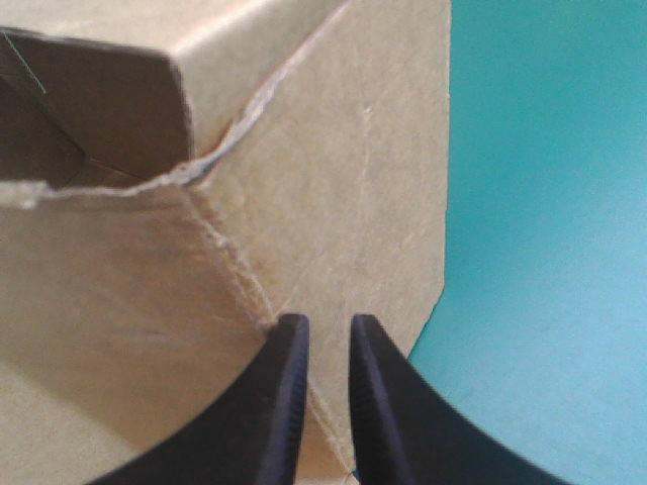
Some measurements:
Where along the depth axis is the spot at (492, 337), counting from the camera, in cm? Answer: 24.2cm
depth of the spot at (620, 267)
Use cm. Answer: 24.7cm
Check whether the distance from the camera to the spot at (584, 32) is below 40cm. Yes or no? Answer: Yes
which one is more distant the spot at (486, 312) or the spot at (287, 445) Answer: The spot at (486, 312)
What's the depth of the spot at (286, 366) in this frame, in cm? Answer: 9.2cm
Looking at this photo, what's the depth of the spot at (463, 321), in cm? Answer: 25.0cm
For the log: distance between the spot at (286, 366) and the spot at (463, 321), in cm? Answer: 17.7cm
I'd like to know the distance between the spot at (620, 267) and the spot at (492, 337). Use cm. Answer: 7.2cm
